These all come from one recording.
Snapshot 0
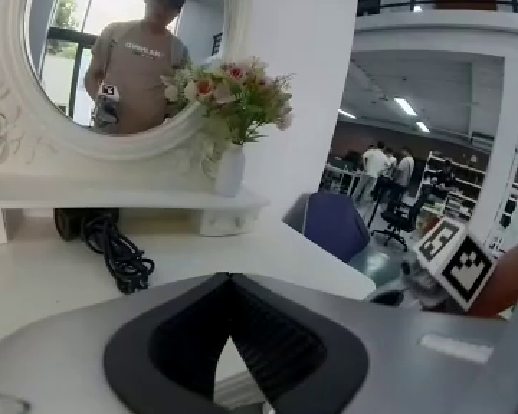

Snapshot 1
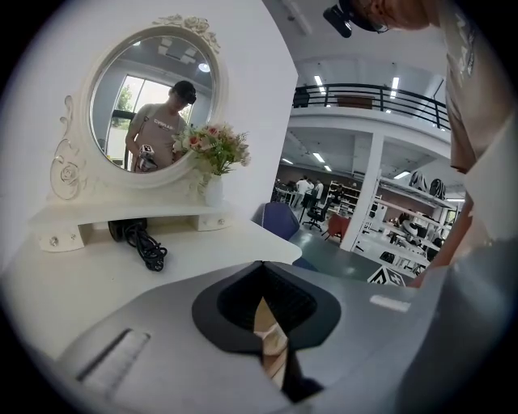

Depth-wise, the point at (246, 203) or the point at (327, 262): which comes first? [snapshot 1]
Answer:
the point at (246, 203)
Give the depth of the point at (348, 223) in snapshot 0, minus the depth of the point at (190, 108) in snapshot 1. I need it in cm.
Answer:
63.6 centimetres
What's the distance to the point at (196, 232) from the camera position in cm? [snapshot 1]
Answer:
42.1 centimetres
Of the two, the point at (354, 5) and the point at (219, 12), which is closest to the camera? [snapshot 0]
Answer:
the point at (219, 12)
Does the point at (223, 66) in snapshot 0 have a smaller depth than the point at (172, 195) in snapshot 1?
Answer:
yep
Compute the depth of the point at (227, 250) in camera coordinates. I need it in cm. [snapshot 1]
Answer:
37.5 centimetres
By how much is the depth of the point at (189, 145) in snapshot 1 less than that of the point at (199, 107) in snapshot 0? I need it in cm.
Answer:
10.4 centimetres
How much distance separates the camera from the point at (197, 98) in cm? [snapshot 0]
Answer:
37.3 centimetres
